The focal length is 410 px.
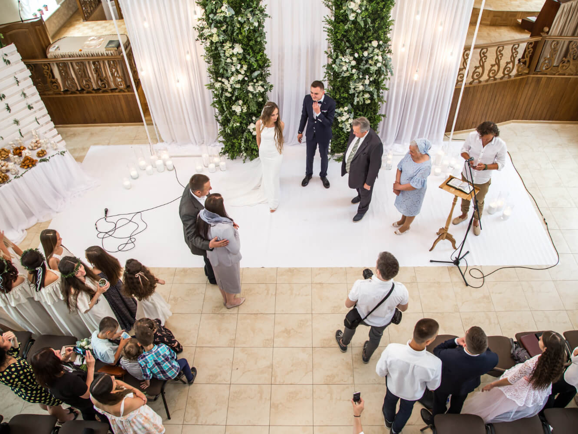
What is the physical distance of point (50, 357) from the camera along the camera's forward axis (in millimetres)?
2874

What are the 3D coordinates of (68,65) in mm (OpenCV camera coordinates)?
(-3707, -2541, 6909)

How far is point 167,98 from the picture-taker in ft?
21.7

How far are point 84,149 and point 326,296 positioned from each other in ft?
16.7

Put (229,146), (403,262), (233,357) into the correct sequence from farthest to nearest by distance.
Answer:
(229,146) → (403,262) → (233,357)

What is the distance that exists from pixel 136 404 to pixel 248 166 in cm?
419

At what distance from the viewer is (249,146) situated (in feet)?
21.0

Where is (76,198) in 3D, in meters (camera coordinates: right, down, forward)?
(-3.14, -0.27, 6.08)

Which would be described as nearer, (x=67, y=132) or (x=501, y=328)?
(x=501, y=328)

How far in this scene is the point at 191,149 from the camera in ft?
22.8

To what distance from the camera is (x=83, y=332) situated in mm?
4102

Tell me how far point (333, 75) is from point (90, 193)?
4012 millimetres

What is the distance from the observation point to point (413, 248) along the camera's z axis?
5153 millimetres

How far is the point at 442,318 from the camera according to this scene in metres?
4.40

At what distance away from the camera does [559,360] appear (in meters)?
2.63

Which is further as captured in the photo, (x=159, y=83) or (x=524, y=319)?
(x=159, y=83)

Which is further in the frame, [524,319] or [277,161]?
[277,161]

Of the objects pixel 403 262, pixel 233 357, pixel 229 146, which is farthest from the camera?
pixel 229 146

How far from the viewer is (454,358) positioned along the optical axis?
2883mm

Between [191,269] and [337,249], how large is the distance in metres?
1.85

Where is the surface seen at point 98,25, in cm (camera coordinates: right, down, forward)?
(-389, -390, 838)

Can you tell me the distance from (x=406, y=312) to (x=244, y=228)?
235 cm

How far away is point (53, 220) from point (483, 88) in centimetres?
702
